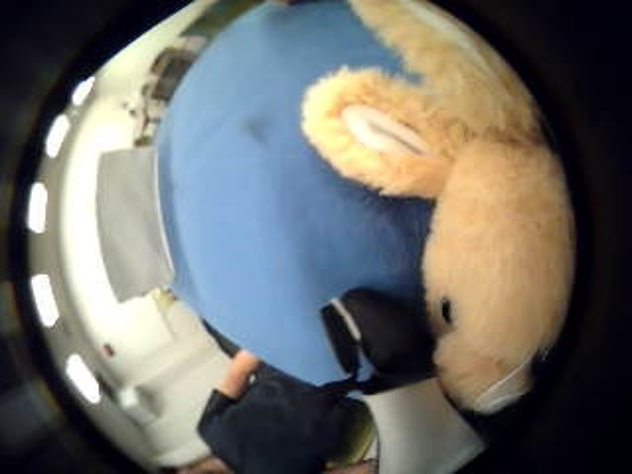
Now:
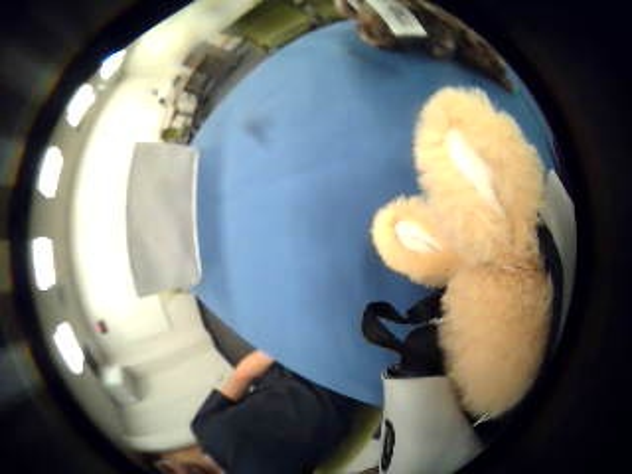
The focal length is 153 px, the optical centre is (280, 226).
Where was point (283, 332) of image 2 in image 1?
[241, 318]
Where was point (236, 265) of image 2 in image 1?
[193, 253]
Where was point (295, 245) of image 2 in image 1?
[228, 215]
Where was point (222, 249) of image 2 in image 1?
[182, 240]
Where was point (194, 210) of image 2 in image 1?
[159, 207]
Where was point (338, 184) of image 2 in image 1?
[255, 135]
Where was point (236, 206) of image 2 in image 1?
[184, 191]
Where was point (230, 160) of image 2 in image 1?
[177, 149]
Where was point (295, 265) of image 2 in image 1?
[232, 237]
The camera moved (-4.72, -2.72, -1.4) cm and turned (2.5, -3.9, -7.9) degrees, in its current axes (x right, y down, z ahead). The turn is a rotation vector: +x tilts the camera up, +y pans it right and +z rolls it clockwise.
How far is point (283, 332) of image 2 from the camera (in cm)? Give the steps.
Match in image 1: (241, 318)
Lens distortion: too large to triangulate
Depth by eye: about 15.5 cm
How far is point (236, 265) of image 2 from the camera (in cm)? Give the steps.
Match in image 1: (193, 253)
Lens distortion: too large to triangulate
Depth by eye: about 21.1 cm
